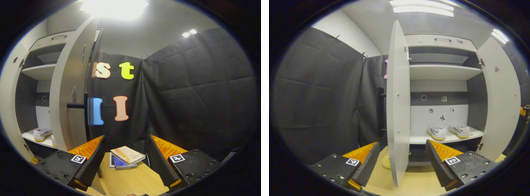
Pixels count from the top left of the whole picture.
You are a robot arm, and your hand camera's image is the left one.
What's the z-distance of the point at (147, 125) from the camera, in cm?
100.8
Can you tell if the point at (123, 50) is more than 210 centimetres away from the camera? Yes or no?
No
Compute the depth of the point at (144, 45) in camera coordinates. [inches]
43.3
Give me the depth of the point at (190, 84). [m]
0.529
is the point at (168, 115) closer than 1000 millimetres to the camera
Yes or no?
Yes
